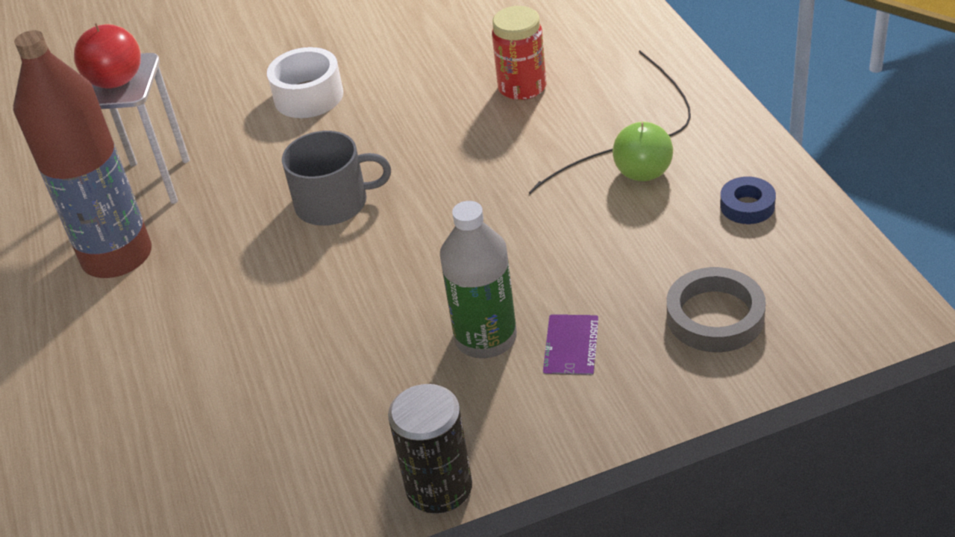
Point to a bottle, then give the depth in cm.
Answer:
[477, 285], 131.4 cm

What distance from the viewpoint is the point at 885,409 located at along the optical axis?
96.6 cm

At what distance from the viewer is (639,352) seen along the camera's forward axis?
1.37 meters

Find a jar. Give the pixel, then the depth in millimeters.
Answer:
(518, 53), 1655 millimeters

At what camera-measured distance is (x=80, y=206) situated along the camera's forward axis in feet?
4.81

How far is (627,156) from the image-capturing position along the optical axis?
60.31 inches

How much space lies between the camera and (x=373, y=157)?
1.55 m

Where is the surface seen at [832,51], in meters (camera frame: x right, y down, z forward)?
(0.839, -0.514, 3.064)

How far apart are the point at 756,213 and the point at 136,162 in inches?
31.45

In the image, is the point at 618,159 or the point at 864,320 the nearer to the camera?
the point at 864,320

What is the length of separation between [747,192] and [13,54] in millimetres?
1106

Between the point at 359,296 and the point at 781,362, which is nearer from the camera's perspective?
the point at 781,362

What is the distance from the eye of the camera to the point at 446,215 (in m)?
1.56

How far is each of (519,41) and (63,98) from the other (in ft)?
1.87

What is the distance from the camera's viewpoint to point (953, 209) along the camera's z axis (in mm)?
2633

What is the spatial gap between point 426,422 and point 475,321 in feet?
0.65

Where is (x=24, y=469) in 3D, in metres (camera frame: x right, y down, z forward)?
(-0.470, 0.209, 1.344)

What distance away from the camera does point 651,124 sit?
1544 mm

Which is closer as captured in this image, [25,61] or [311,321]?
[25,61]
